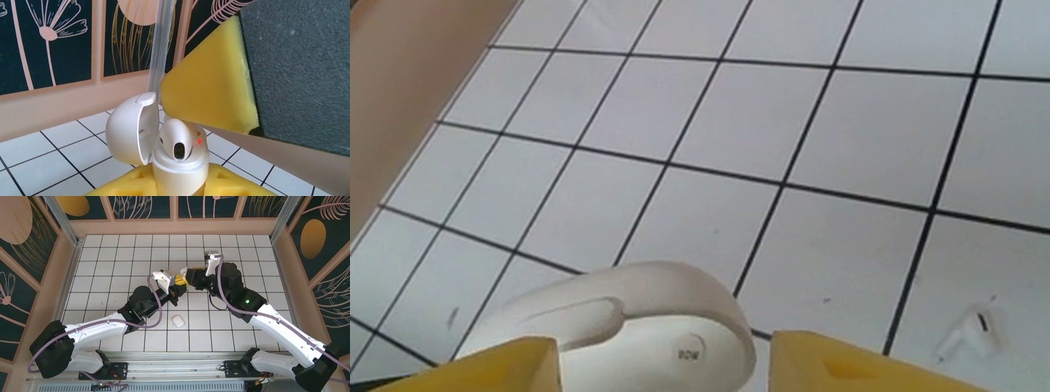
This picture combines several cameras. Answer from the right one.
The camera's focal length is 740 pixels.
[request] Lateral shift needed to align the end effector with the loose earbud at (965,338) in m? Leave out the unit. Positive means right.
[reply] 0.160
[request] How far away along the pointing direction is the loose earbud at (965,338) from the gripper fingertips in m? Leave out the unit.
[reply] 0.215
